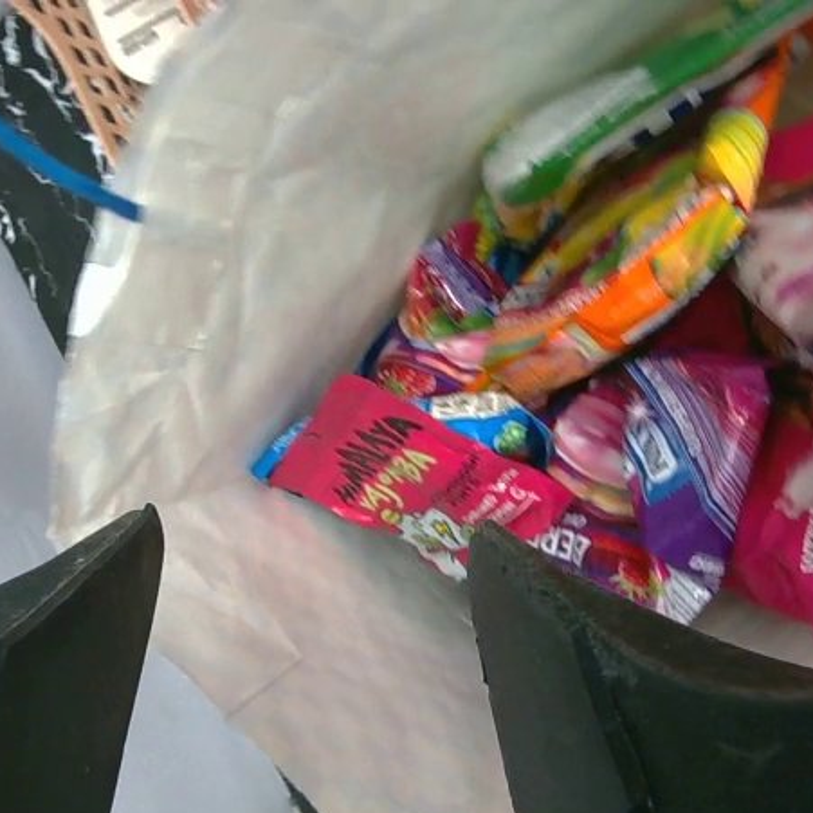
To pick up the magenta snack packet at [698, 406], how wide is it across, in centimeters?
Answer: 3.6 cm.
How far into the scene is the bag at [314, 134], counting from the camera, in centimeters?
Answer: 23.6 cm.
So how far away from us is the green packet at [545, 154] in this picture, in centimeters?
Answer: 23.1 cm.
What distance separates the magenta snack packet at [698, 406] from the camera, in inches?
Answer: 8.8 in.
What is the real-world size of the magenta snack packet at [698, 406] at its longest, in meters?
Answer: 0.085 m.
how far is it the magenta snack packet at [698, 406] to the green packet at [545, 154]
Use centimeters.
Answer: 9.6 cm.
